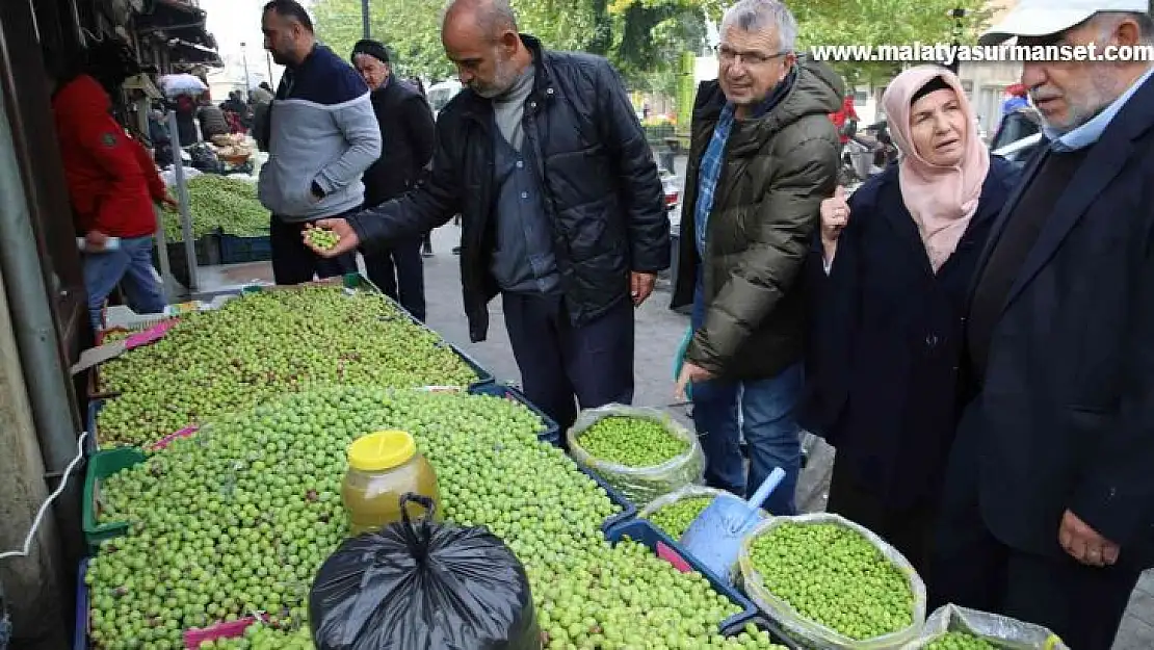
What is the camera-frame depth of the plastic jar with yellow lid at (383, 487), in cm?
183.7
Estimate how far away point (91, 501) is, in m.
2.371
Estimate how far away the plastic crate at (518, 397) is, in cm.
306.8
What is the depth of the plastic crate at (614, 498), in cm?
233.2
